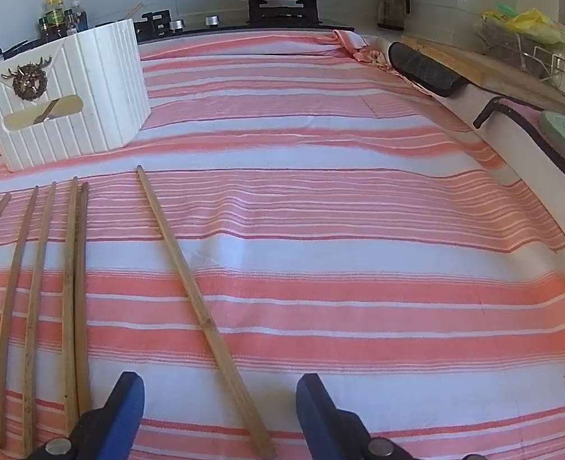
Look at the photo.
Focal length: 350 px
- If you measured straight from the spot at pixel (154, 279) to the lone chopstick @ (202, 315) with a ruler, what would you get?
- ~3.9 centimeters
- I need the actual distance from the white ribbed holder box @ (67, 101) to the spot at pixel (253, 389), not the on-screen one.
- ~29.4 centimeters
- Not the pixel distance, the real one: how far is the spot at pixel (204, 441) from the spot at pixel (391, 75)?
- ~58.7 centimeters
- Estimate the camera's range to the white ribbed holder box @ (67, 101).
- ~25.9 centimeters
